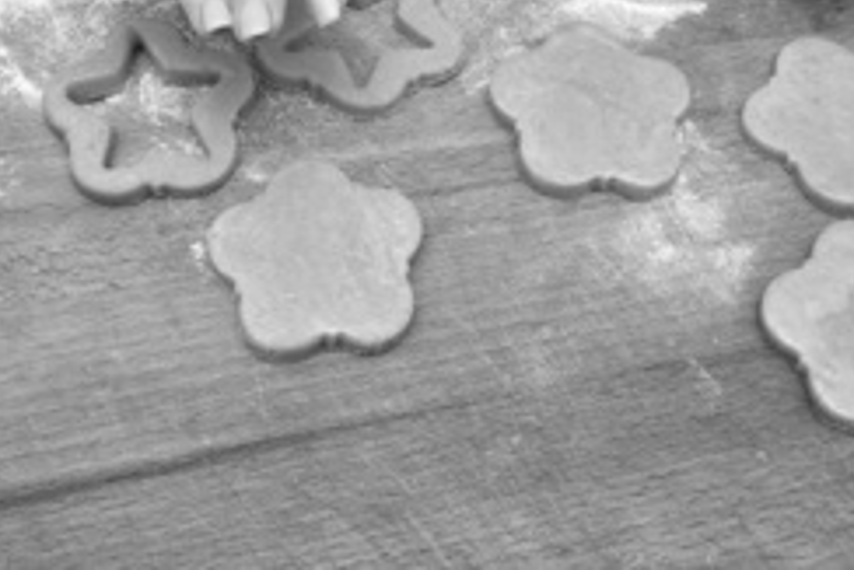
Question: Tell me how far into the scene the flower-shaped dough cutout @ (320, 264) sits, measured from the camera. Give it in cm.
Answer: 77.0 centimetres

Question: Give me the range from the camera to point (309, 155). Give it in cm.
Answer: 80.6 centimetres

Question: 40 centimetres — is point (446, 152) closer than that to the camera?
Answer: No

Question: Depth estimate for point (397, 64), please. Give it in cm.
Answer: 82.3 centimetres

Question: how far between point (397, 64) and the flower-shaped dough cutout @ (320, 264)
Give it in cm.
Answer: 8.7 centimetres

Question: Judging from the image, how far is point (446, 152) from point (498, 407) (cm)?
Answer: 9.9 centimetres

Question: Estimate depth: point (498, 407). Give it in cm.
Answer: 74.6 centimetres

